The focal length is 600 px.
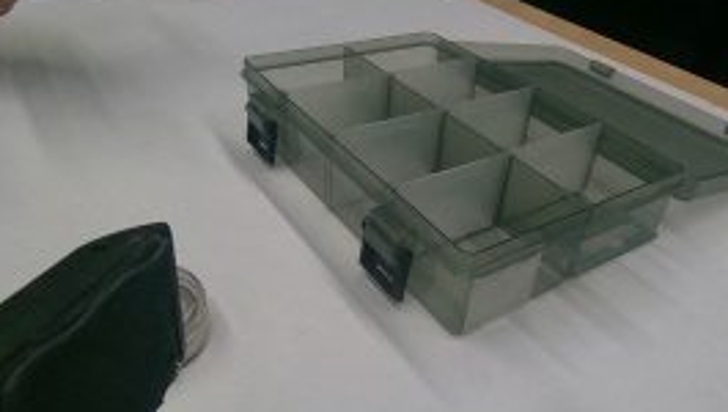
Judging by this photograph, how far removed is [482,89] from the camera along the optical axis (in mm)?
358

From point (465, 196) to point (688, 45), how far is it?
1.309m

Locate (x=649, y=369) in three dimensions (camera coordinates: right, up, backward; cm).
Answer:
(10.7, -6.1, -21.3)

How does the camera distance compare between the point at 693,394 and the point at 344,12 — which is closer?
the point at 693,394

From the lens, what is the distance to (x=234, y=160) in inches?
12.79

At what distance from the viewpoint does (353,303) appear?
238 millimetres

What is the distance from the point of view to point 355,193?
0.257 meters

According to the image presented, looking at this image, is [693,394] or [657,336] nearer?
[693,394]

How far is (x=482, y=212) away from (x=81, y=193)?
18.8cm

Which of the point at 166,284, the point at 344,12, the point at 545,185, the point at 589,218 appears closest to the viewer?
the point at 166,284

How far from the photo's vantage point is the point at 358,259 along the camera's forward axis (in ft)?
0.812

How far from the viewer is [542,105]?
1.034ft

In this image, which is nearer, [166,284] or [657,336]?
[166,284]

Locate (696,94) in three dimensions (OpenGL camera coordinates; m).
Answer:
(0.272, 0.091, -0.463)

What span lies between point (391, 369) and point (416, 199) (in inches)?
2.71

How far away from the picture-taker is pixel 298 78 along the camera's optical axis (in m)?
0.351

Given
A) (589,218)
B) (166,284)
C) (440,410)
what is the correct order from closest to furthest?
1. (166,284)
2. (440,410)
3. (589,218)

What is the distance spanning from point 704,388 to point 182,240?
21.8 centimetres

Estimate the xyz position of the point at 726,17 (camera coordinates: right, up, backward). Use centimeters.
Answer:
(79.6, 41.4, -123.5)

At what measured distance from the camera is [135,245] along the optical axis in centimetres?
8.2

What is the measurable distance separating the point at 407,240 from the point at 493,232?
2.77 inches

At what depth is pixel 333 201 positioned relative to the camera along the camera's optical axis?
0.280m

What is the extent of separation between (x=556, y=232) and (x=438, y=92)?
0.157 meters
